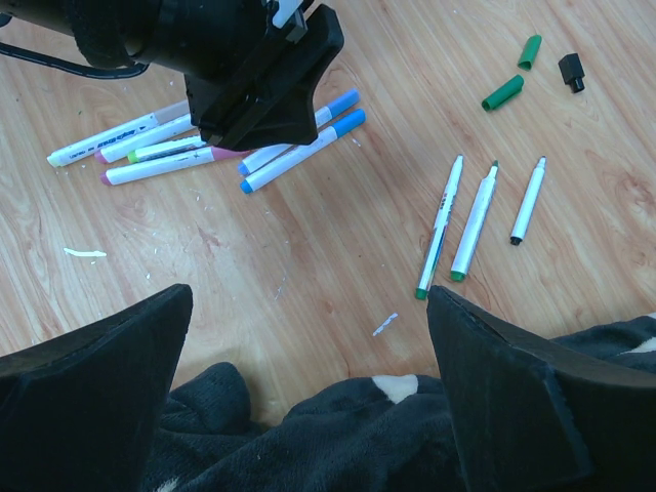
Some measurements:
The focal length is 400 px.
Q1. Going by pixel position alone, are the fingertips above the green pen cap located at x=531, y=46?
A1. no

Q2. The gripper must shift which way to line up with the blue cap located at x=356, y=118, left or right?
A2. right

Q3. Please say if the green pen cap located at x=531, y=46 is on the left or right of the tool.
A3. right

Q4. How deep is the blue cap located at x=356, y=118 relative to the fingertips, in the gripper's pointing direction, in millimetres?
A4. 221 mm

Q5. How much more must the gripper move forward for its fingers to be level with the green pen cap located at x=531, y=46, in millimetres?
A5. 290 mm

